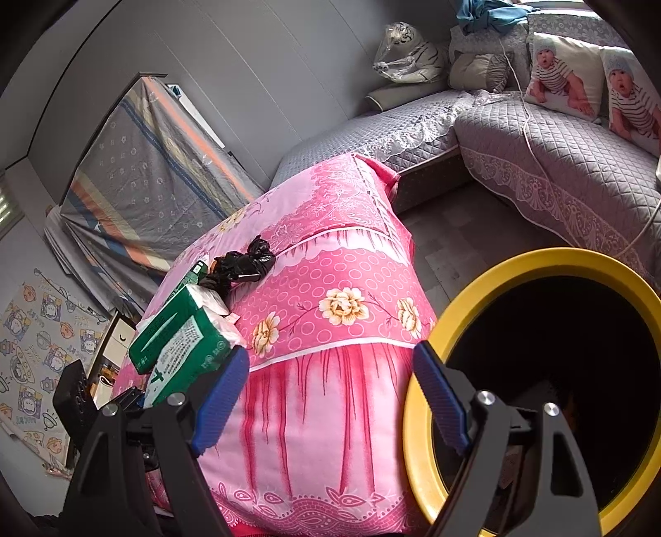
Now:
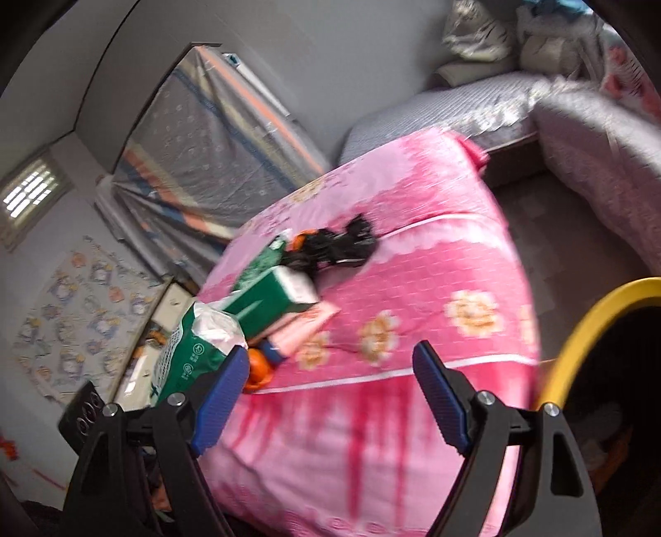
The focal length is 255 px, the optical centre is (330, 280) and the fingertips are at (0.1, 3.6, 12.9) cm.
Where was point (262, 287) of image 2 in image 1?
[177, 302]
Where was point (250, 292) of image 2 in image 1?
[168, 308]
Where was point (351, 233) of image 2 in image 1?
[251, 252]
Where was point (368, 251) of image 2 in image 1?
[266, 267]
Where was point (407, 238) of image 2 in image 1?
[297, 252]
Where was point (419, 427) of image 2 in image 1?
[295, 402]
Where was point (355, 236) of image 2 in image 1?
[253, 255]
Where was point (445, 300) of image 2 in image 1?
[319, 298]
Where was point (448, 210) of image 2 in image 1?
[336, 225]
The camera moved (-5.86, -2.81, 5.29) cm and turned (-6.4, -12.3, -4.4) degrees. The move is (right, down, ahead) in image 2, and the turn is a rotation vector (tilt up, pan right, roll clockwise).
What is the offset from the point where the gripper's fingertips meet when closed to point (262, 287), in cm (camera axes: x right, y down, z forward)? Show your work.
Same point in image 1: (177, 302)
Lens distortion: large, but it has little effect on this depth
Without the rotation = (177, 302) rotated by (6.4, 12.3, 4.4) degrees = (244, 264)
Parallax in y = 264 - 287 = -23 px
Pixels from centre = 264 - 280 = -16 px
Depth = (focal length * move down - pixels from centre * move ahead) / parallax = (255 * (-2.81) - (-16) * 5.29) / (-23) = (-716.55 - (-84.64)) / (-23) = -631.91 / (-23) = 27.5 cm
Right of the camera ≈ -7.5 cm
Down from the camera ≈ 0.8 cm
From the fingertips = (right, down, depth) - fingertips = (-7.5, 0.8, 27.5) - (0.1, 3.6, 12.9) = (-7.6, -2.8, 14.6) cm
Between the fingers? no
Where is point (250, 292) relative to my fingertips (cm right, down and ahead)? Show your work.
Same point in image 1: (168, 308)
Lens distortion: large, but it has little effect on this depth
Without the rotation = (168, 308) rotated by (6.4, 12.3, 4.4) degrees = (236, 269)
Parallax in y = 269 - 292 = -23 px
Pixels from centre = 269 - 280 = -11 px
Depth = (focal length * move down - pixels from centre * move ahead) / parallax = (255 * (-2.81) - (-11) * 5.29) / (-23) = (-716.55 - (-58.19)) / (-23) = -658.36 / (-23) = 28.6 cm
Right of the camera ≈ -9.4 cm
Down from the camera ≈ 1.4 cm
From the fingertips = (right, down, depth) - fingertips = (-9.4, 1.4, 28.6) - (0.1, 3.6, 12.9) = (-9.5, -2.2, 15.7) cm
Between the fingers? no
